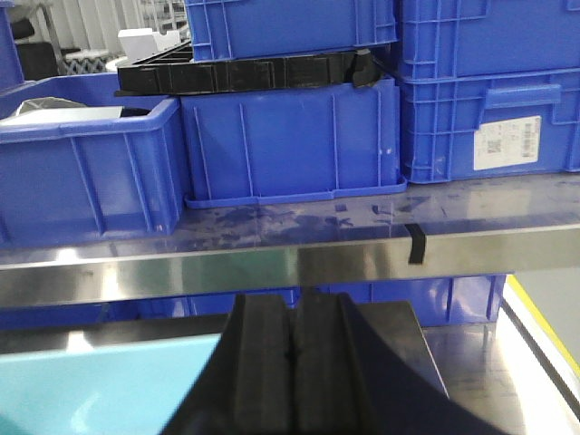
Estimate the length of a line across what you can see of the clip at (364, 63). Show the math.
Real span ≈ 4.9 cm
Edge pixels: (363, 50), (367, 85)
Span in the image = √((367 - 363)² + (85 - 50)²) = 35 px
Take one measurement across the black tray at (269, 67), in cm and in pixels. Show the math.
Real span ≈ 36.9 cm
Edge pixels: (117, 69), (376, 66)
Span in the image = √((376 - 117)² + (69 - 66)²) = 259 px
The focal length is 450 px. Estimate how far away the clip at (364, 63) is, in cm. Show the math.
Distance = focal length × real span / span in the image = 450 × 4.9 / 35 = 63.0 cm
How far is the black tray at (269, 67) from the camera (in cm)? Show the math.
Distance = focal length × real span / span in the image = 450 × 36.9 / 259 = 64.1 cm
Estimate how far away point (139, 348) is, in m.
0.40
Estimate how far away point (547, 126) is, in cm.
69.0
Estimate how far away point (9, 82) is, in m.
0.89
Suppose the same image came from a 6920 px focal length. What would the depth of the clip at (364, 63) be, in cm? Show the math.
Distance = focal length × real span / span in the image = 6920 × 4.9 / 35 = 968.8 cm
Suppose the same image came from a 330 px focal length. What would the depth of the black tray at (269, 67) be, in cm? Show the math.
Distance = focal length × real span / span in the image = 330 × 36.9 / 259 = 47.0 cm
